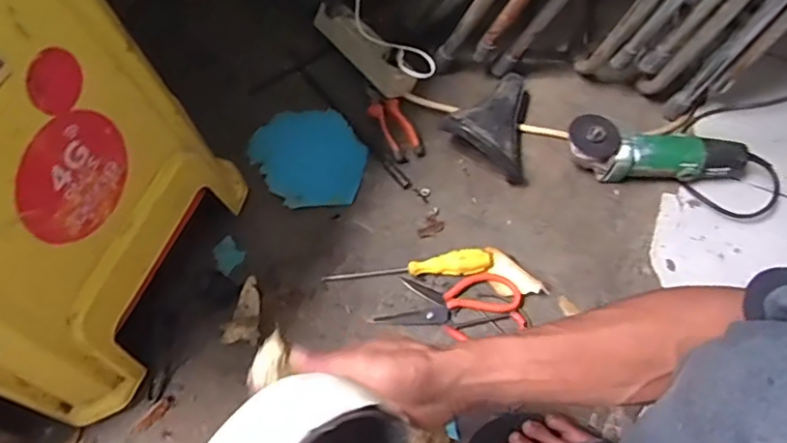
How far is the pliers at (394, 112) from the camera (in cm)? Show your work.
Edges: (366, 88), (406, 159)
Real size parallel to the image plane ≈ 12.3 cm
Size in the image = √((406 − 366)² + (159 − 88)²) = 81 px
Focal length ≈ 540 px
Distance = focal length × real size ÷ size in the image = 540 × 12.3 ÷ 81 = 82.0 cm
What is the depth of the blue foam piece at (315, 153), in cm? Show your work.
Edges: (247, 154), (369, 154)
Real size parallel to the image plane ≈ 17.8 cm
Size in the image = 369 − 247 = 122 px
Distance = focal length × real size ÷ size in the image = 540 × 17.8 ÷ 122 = 78.8 cm
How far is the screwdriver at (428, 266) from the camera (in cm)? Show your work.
Edges: (323, 281), (492, 256)
Real size parallel to the image plane ≈ 22.5 cm
Size in the image = √((492 − 323)² + (281 − 256)²) = 171 px
Distance = focal length × real size ÷ size in the image = 540 × 22.5 ÷ 171 = 71.1 cm
